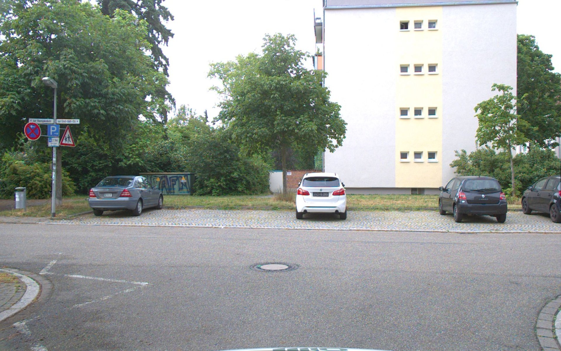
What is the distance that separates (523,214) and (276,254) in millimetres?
12744

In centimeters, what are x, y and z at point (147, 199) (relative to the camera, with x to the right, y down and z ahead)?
(-534, 98, 1829)

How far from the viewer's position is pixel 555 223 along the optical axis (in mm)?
14849

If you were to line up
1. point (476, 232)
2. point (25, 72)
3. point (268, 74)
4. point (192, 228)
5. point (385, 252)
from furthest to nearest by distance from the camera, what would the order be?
point (268, 74), point (25, 72), point (192, 228), point (476, 232), point (385, 252)

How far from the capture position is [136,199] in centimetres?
1717

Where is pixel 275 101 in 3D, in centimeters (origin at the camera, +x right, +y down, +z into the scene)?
(-40, -290, 2033)

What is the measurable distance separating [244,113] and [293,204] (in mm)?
4422

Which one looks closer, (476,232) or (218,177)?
(476,232)

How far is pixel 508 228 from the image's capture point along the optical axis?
14.2 meters

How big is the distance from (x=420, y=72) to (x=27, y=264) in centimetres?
2833

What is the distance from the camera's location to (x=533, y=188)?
694 inches

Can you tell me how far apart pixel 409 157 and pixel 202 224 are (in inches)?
784

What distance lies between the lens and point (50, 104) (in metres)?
18.8

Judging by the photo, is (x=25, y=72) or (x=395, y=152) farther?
(x=395, y=152)

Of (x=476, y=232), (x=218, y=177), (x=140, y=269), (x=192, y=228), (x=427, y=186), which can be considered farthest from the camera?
(x=427, y=186)

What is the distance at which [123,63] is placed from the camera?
745 inches

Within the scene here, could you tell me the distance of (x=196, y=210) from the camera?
19336 millimetres

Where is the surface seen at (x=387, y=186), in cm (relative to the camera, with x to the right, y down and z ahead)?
(680, 87, 3145)

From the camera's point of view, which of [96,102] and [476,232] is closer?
[476,232]

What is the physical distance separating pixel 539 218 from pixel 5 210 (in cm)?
2040

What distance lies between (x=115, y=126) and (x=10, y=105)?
4.52m

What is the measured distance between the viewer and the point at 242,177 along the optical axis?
30.0 m

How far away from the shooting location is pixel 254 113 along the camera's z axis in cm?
2097
